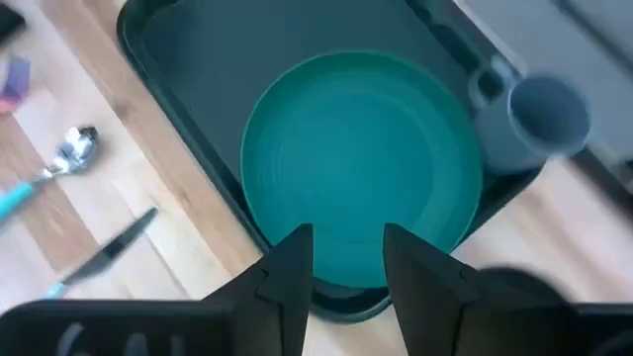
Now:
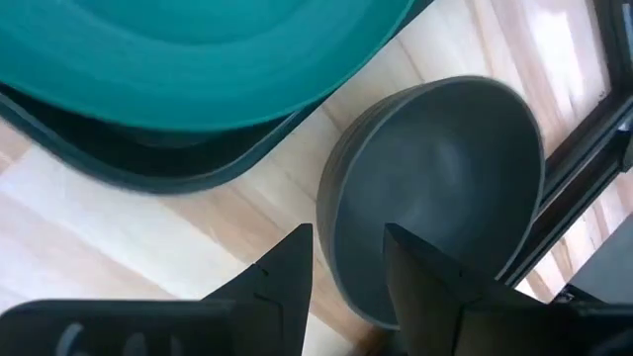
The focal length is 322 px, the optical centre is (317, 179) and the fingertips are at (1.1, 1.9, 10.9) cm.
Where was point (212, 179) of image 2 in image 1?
[356, 318]
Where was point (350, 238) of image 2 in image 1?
out of view
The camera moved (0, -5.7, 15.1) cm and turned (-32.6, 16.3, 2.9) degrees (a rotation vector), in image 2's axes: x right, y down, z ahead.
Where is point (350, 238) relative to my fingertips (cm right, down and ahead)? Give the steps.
In image 1: out of view, so can't triangulate
Estimated depth: about 21.7 cm
Right of the camera = (x - centre x) * depth / focal length = (350 - 317) * 21.7 / 322 = 2.2 cm
Down from the camera = (y - centre y) * depth / focal length = (238 - 179) * 21.7 / 322 = 4.0 cm
From the fingertips = (right, down, depth) - fingertips = (2.2, 4.0, 21.7) - (1.1, 1.9, 10.9) = (1.1, 2.1, 10.8) cm
Between the fingers? no
